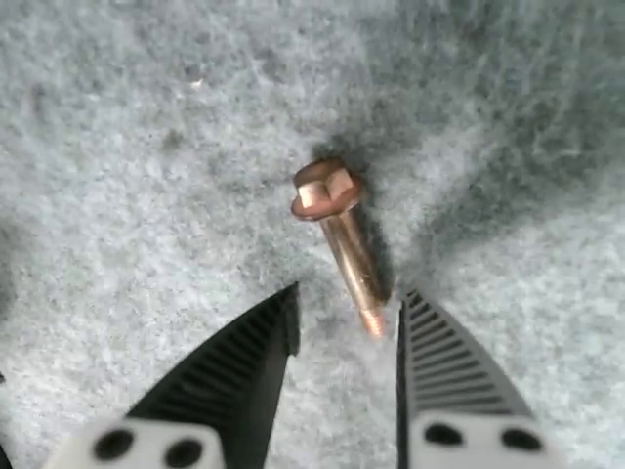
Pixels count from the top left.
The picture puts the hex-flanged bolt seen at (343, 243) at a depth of 12.0 centimeters.
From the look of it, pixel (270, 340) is 10.8 centimeters from the camera.
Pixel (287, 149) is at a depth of 11.9 centimeters.
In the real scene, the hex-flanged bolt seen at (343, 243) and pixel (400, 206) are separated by 1.9 centimeters, point to point.
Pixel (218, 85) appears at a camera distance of 11.5 centimeters.
